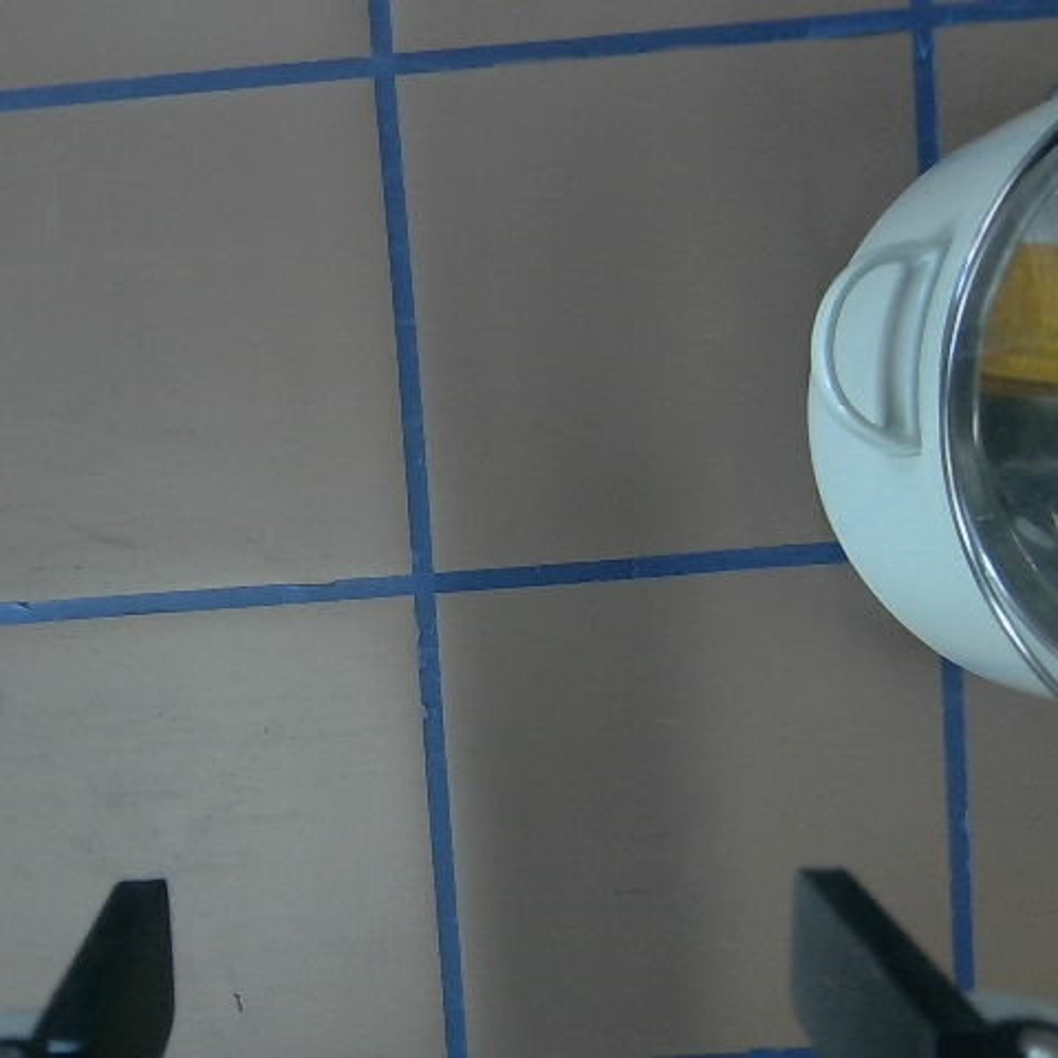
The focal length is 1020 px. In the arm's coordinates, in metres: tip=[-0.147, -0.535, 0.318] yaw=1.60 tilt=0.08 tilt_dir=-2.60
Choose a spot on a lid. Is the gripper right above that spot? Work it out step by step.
Lid: at (1017, 386)
Going straight down, the gripper lands at: (449, 632)
Gap right in the image ≈ 0.219 m
Gap up in the image ≈ 0.104 m
Image right, in the arm's axes = (cos(yaw), sin(yaw)) = (cos(1.60), sin(1.60)) = (-0.029, 1.000)
Image up, in the arm's axes = (-sin(yaw), cos(yaw)) = (-1.000, -0.029)
Move = gap right × image right + gap up × image up = 0.219 × (-0.029, 1.000) + 0.104 × (-1.000, -0.029) = (-0.110, 0.216) m
Goal = tip + move = (-0.147, -0.535) + (-0.110, 0.216) = (-0.257, -0.319) m
Distance to move = √((-0.110)² + 0.216²) = 0.242 m
Lined up (within 0.02 m)? 0.242 ≥ 0.02, so no
